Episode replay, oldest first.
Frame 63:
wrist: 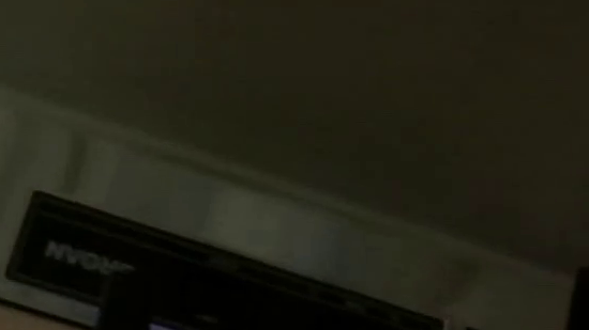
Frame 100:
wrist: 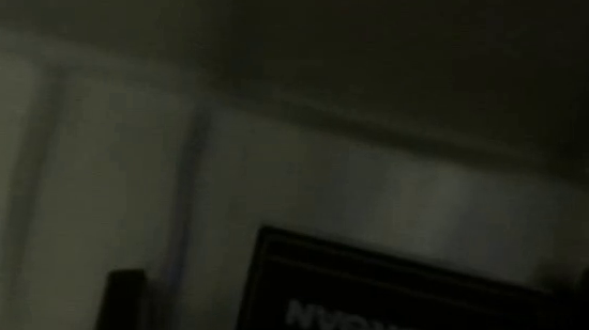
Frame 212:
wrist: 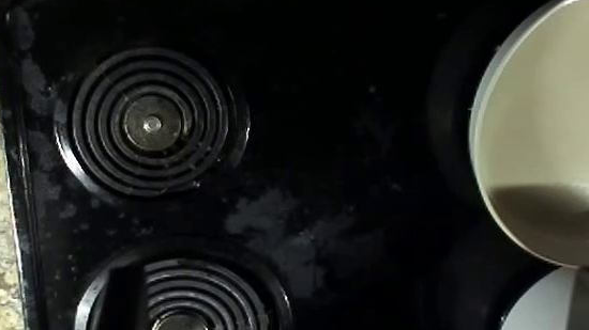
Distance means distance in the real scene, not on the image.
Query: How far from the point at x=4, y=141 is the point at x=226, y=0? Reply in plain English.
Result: It comes to 253 mm.
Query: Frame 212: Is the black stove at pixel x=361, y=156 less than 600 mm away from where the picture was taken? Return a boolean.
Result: False
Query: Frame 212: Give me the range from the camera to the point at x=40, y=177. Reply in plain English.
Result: Roughly 758 mm from the viewpoint.
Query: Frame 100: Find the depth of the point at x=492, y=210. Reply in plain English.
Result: Around 180 mm.
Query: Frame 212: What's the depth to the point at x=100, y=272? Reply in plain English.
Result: Around 799 mm.
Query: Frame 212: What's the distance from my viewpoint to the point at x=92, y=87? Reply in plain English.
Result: The point at x=92, y=87 sits about 739 mm away.
